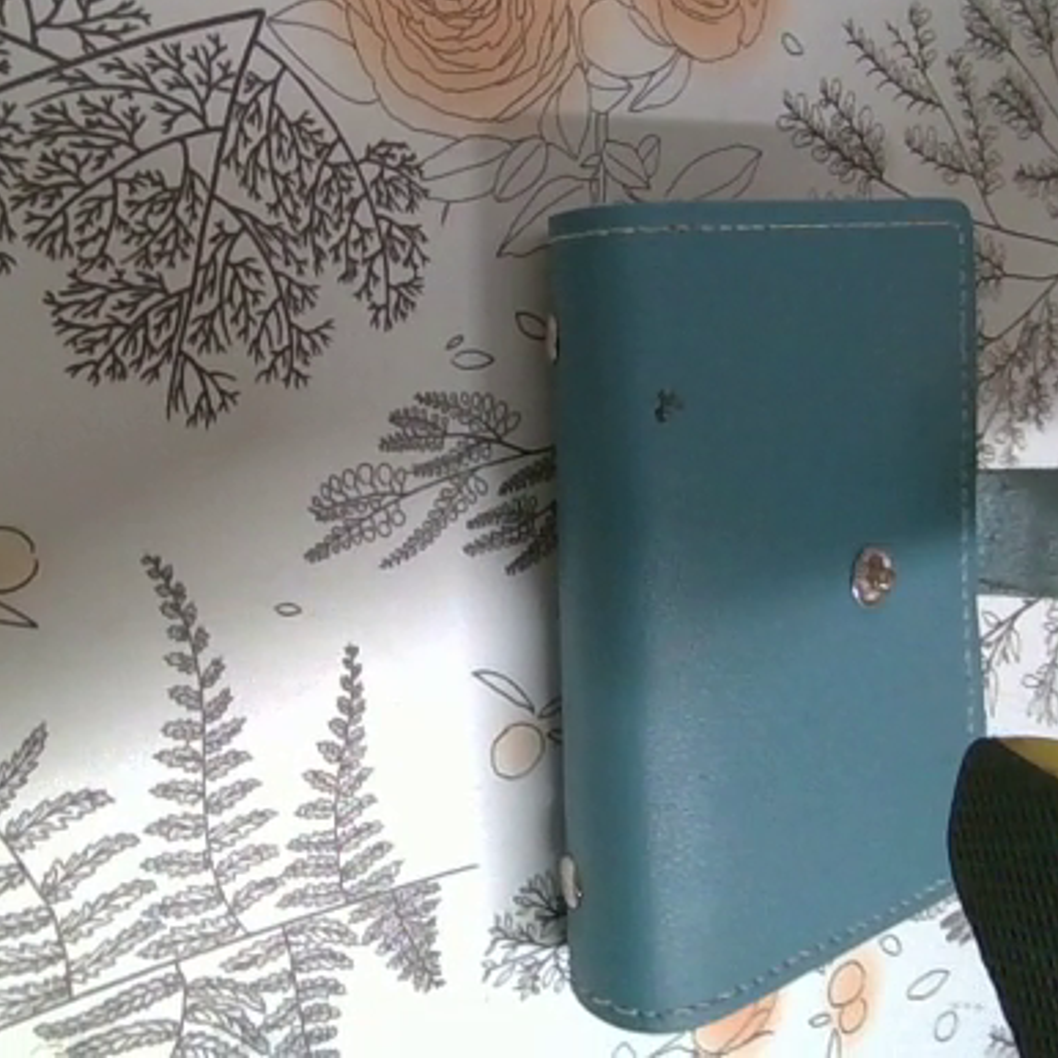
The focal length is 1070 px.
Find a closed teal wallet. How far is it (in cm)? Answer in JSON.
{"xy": [766, 593], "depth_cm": 13.8}
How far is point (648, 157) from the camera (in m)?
0.153
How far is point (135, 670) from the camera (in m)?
0.120
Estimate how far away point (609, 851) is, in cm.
13.5
